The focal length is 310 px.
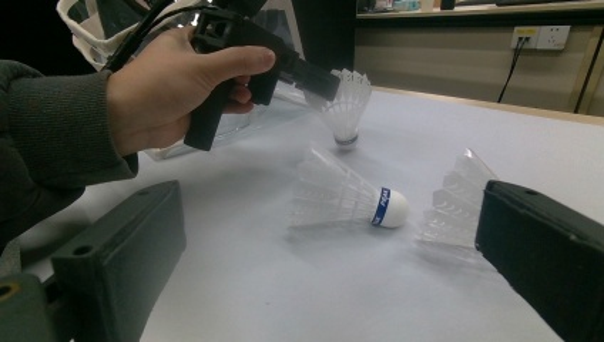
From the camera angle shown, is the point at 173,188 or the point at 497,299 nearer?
the point at 173,188

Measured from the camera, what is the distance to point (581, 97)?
1176mm

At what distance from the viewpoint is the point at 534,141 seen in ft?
1.028

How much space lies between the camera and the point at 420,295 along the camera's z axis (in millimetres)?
164

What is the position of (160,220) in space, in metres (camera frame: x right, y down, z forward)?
(-0.036, 0.013, 0.079)

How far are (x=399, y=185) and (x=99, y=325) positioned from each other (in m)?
0.238

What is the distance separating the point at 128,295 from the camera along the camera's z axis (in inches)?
2.56

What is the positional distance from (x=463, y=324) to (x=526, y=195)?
0.097m

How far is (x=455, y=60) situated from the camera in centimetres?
139.8

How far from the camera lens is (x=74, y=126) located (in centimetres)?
19.4

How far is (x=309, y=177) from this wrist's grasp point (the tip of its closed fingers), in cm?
8.8

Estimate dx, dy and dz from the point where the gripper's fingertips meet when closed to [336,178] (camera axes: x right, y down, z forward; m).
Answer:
(0.015, -0.001, 0.094)

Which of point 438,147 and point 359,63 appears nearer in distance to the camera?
point 438,147

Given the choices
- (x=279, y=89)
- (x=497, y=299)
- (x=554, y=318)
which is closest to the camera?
(x=554, y=318)

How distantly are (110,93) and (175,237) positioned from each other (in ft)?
0.543

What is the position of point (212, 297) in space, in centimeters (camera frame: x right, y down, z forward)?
(-5.1, 7.2, 17.6)

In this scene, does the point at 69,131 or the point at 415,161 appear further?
the point at 415,161

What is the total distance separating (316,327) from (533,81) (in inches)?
59.28

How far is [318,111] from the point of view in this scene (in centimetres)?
31.2

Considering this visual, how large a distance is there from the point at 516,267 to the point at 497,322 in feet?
0.300

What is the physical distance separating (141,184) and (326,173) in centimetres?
20.2

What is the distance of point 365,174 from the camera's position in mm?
286

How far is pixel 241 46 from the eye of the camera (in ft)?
0.756

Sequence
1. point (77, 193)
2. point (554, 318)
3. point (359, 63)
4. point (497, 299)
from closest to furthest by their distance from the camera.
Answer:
point (554, 318), point (497, 299), point (77, 193), point (359, 63)

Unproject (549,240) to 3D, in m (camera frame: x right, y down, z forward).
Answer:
(0.056, 0.016, 0.069)

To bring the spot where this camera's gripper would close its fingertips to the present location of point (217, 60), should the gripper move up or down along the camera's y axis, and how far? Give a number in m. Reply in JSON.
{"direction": "up", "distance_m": 0.085}

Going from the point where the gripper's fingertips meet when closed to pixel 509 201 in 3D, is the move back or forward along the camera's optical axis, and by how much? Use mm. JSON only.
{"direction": "back", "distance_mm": 33}
